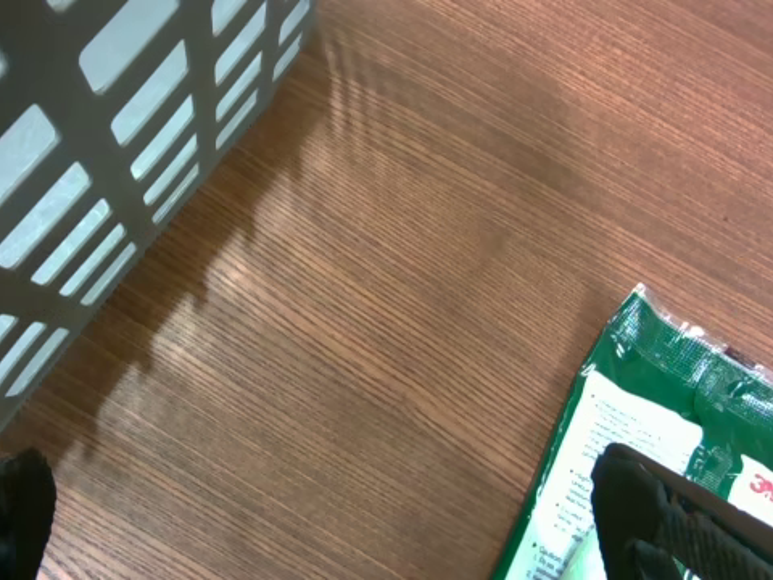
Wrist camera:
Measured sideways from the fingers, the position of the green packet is 0.152 m right.
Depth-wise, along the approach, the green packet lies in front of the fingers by 0.116 m.
